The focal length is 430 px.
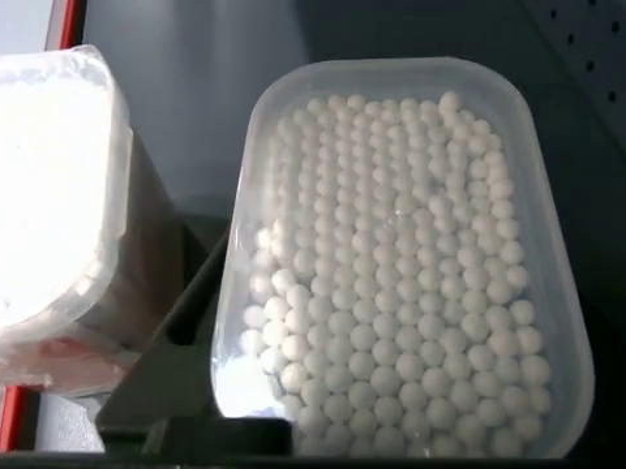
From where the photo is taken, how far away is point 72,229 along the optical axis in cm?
11.4

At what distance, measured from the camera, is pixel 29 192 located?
0.118 meters

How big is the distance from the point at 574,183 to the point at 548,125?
0.138 feet

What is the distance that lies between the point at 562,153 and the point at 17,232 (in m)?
0.241

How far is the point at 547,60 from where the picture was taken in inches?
10.23

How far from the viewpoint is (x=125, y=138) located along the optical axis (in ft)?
0.440

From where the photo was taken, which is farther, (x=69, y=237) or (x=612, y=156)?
(x=612, y=156)

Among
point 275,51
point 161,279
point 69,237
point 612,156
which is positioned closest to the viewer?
point 69,237

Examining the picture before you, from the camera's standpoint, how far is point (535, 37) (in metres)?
0.273

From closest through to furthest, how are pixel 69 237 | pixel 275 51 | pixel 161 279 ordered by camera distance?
pixel 69 237 → pixel 161 279 → pixel 275 51

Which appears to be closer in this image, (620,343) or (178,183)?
(620,343)

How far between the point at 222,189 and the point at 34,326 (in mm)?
128

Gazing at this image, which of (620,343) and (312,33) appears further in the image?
(312,33)

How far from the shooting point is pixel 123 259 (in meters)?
0.121

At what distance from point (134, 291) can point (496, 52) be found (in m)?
0.258

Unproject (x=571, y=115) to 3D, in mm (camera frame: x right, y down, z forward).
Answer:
(147, -68, 233)

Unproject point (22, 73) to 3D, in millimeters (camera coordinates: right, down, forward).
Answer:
(-86, -48, 133)

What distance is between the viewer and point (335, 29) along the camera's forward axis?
28.5 cm

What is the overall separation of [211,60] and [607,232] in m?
0.241

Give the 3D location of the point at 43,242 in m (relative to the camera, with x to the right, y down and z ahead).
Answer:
(-0.067, 0.002, 0.111)

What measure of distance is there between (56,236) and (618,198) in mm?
235

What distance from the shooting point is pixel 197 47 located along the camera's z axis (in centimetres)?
27.4

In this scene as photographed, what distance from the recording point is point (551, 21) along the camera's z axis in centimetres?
25.9
